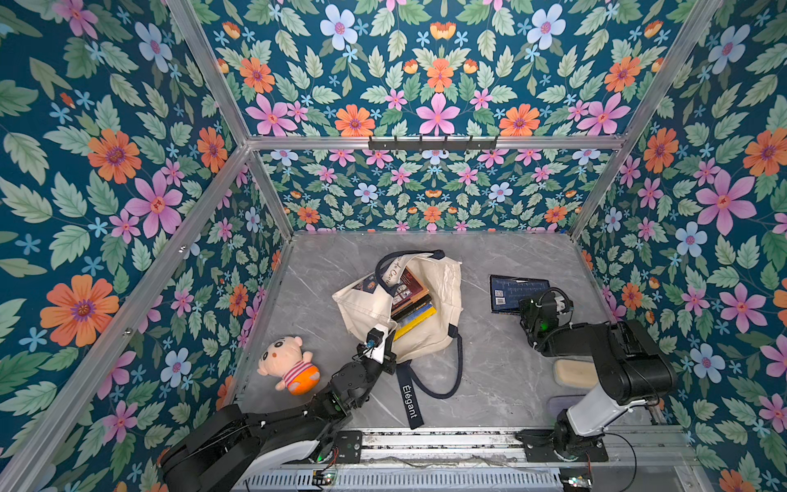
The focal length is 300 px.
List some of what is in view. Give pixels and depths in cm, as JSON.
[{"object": "aluminium front rail", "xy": [635, 458], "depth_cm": 69.3}, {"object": "purple flat pad", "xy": [555, 404], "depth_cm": 78.7}]
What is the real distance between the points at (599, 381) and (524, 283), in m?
0.535
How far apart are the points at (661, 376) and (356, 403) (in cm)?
56.5
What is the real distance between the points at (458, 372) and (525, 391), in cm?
19.4
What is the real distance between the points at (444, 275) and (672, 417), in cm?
72.4
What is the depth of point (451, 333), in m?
0.872
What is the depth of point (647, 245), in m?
0.894
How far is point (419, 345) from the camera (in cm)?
88.3
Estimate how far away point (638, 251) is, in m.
0.926
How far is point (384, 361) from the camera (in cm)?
70.6
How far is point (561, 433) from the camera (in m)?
0.665
